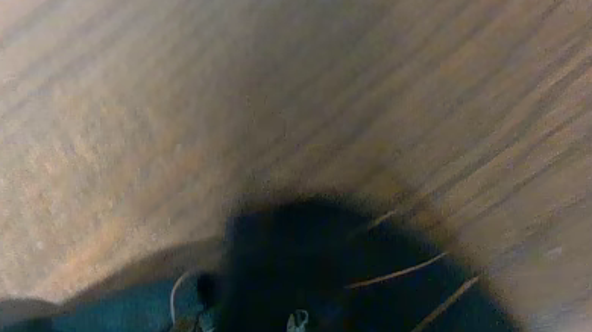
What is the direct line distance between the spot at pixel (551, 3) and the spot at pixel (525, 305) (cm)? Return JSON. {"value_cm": 8.0}
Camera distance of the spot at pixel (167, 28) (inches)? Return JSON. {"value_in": 6.4}
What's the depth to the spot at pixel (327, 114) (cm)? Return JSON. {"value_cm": 14.8}
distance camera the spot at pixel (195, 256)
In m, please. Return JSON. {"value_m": 0.152}
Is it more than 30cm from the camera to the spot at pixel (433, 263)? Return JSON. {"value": false}
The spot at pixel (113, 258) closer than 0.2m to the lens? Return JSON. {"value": true}
